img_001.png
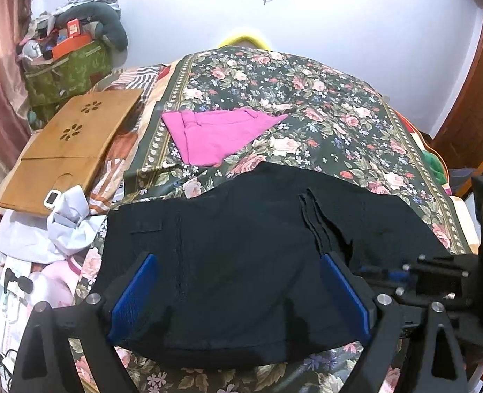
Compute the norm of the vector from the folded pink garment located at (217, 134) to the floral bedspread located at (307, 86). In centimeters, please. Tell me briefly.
Looks like 39.3 cm.
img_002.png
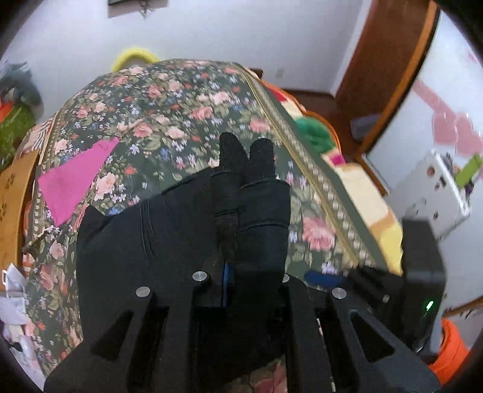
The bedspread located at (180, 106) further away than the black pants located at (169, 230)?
Yes
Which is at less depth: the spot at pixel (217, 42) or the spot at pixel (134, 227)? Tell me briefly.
The spot at pixel (134, 227), I think.
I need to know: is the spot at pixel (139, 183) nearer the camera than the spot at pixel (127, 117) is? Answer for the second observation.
Yes
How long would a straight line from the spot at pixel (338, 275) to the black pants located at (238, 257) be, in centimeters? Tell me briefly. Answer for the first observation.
Around 13.4 cm.
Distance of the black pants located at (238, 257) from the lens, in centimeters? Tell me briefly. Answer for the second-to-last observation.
Looks like 21.0 cm.
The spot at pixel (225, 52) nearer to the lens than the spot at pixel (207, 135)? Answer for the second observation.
No
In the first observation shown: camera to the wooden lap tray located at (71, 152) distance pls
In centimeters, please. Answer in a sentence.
It's roughly 40.4 cm from the lens.
